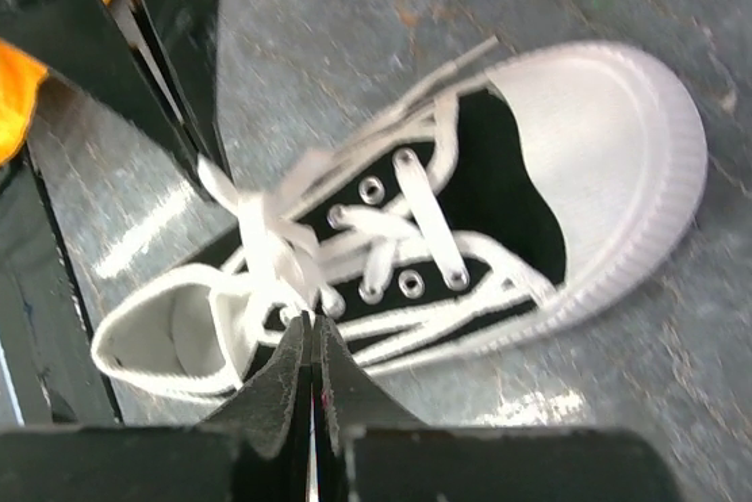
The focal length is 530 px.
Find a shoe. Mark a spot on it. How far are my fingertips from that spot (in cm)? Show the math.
Where the fingertips would meet: pixel (314, 332), depth ≈ 14.9 cm
Shoe: pixel (514, 195), depth ≈ 17.9 cm
Ahead = object depth - fingertip depth = 17.9 - 14.9 = 3.0 cm
Right of the fingertips ≈ 6.7 cm
Down from the fingertips ≈ -4.2 cm
Total distance = √(ahead² + right² + down²) = √(3.0² + 6.7² + (-4.2)²) = 8.5 cm
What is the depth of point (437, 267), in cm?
18.5
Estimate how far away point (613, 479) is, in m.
0.032
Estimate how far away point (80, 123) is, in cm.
38.6
